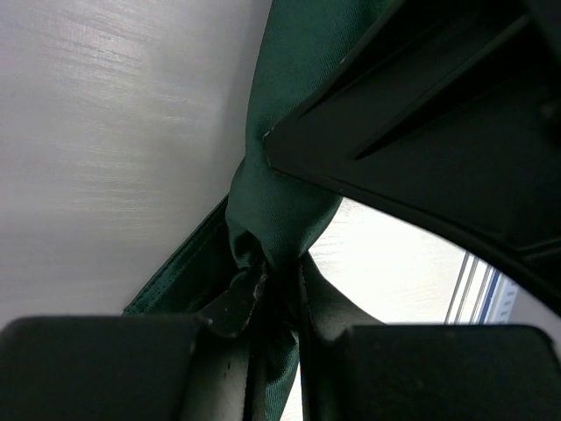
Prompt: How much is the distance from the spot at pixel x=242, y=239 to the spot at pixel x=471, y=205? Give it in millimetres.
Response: 82 mm.

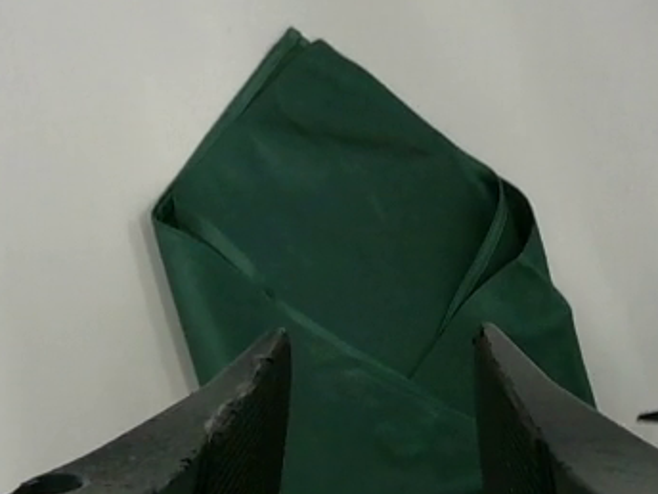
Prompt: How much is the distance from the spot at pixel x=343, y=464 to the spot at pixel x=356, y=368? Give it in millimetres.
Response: 51 mm.

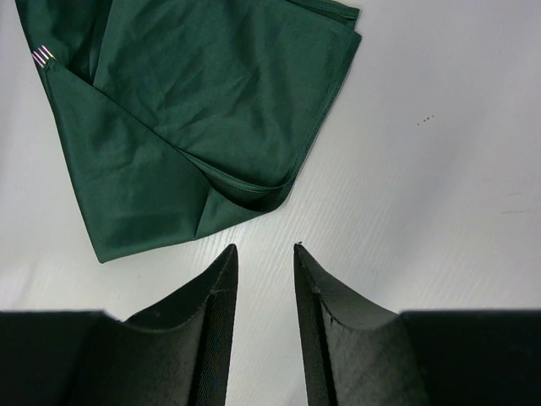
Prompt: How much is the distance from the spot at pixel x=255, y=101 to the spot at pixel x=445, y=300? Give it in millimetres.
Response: 238 mm.

